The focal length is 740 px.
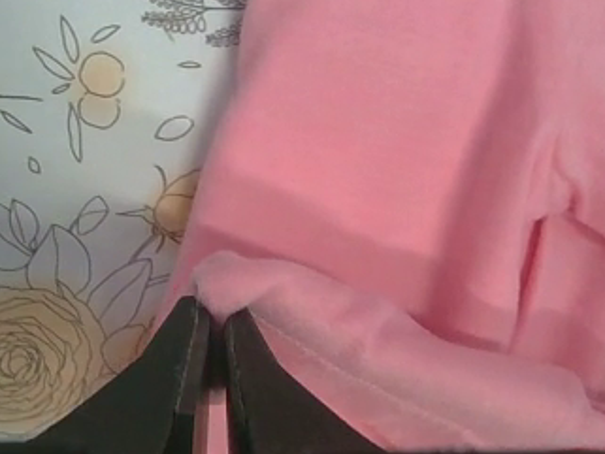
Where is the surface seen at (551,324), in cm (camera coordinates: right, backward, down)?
(7.4, -22.9, 2.9)

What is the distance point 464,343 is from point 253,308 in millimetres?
75

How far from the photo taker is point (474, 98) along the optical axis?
0.20m

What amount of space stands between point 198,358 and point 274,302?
0.171 feet

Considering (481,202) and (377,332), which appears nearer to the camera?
(377,332)

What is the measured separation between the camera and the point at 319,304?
0.17 metres

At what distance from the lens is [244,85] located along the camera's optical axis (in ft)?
0.57

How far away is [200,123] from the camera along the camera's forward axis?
0.18 meters

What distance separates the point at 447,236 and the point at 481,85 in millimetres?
41

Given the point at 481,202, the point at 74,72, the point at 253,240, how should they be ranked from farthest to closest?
1. the point at 481,202
2. the point at 253,240
3. the point at 74,72

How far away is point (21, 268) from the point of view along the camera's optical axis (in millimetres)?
168

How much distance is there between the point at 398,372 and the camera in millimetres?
179

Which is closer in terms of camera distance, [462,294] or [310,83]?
[310,83]

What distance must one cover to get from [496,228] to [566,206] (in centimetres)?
2.6

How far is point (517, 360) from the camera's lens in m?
0.20

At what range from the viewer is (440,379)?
18.3 cm

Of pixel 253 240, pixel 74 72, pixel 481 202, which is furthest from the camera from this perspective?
pixel 481 202

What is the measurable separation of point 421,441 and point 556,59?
0.11 m

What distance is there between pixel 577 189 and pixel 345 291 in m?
0.08

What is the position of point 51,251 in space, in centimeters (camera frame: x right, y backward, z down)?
(-5.9, -17.0, 0.6)

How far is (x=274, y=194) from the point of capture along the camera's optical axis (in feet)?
0.60

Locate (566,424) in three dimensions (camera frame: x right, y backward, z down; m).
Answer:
(0.066, -0.193, 0.050)
